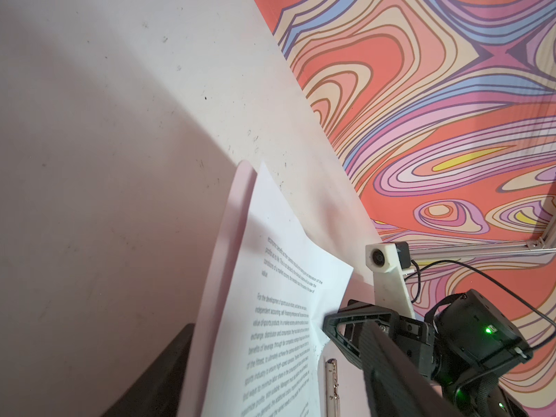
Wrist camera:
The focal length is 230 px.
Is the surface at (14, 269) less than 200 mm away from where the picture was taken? yes
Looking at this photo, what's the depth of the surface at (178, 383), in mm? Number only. 76
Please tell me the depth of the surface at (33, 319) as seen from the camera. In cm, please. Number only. 8.9
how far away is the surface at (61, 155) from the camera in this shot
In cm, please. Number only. 10.4
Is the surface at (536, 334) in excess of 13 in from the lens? yes
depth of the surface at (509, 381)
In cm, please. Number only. 65.0
